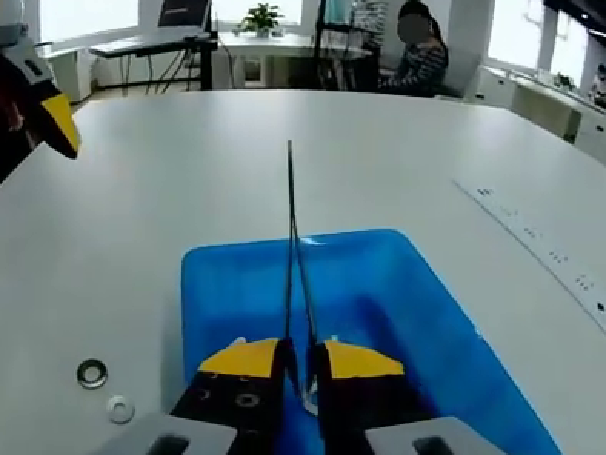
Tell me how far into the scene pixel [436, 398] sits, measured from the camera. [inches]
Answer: 5.6 in or so.
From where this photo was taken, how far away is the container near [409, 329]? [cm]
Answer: 16.9 cm.
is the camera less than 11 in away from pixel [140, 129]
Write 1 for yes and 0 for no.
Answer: 0
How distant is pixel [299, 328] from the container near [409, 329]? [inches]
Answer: Looks like 2.5 in.
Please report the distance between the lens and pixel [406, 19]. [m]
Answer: That's 1.682 m.
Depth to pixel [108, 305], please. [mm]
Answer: Pixel [108, 305] sits about 181 mm away.
